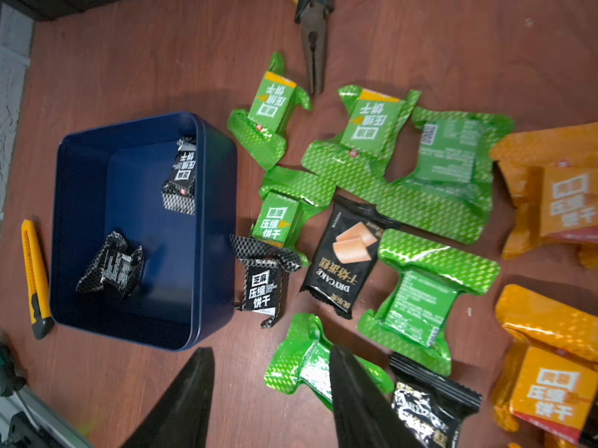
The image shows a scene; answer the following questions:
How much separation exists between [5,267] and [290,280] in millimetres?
507

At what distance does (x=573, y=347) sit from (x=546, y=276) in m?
0.039

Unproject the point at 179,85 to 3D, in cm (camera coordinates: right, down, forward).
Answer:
(-13.6, -14.7, 27.3)

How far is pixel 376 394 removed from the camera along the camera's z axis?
0.252 ft

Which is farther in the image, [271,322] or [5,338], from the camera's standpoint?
[5,338]

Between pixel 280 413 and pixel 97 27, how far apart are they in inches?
19.65

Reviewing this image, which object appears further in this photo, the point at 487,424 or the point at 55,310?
the point at 55,310

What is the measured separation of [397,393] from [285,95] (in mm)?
230

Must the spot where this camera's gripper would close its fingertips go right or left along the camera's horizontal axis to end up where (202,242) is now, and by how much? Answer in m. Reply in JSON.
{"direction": "left", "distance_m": 0.069}

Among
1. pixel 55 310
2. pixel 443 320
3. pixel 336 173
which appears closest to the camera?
pixel 443 320

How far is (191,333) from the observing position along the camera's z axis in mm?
188

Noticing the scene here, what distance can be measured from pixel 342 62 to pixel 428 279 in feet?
0.586

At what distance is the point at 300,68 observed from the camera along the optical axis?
0.763 feet

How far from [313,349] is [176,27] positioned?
13.88 inches

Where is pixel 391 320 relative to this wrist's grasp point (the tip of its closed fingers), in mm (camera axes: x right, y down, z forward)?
(73, 13, 89)

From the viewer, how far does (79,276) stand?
27.3 centimetres

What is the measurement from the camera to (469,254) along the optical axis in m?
0.173

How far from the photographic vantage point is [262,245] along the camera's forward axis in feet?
0.695

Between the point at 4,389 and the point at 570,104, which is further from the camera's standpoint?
the point at 4,389

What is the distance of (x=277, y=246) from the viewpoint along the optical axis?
0.205m

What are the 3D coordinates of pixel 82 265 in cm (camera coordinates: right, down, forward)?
(-25.7, 4.6, 27.6)

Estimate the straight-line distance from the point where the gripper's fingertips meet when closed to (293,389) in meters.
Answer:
0.131

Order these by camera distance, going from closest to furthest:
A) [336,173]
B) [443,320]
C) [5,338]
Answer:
[443,320] → [336,173] → [5,338]

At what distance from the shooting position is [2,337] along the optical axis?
0.365 m

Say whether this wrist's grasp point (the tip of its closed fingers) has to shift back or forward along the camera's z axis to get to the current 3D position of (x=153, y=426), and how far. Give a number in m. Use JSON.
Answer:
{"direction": "back", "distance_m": 0.035}

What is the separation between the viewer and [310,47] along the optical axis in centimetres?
22.3

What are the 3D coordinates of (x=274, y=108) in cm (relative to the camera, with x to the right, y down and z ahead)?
(-2.2, -9.4, 21.7)
